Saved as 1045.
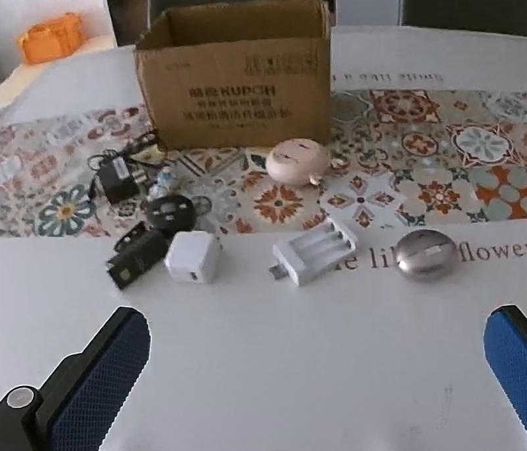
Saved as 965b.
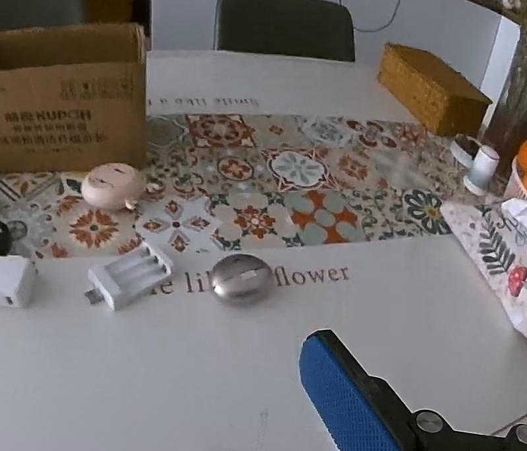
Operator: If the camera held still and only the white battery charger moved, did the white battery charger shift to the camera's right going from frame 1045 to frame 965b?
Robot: no
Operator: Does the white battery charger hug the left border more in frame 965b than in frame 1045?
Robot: yes
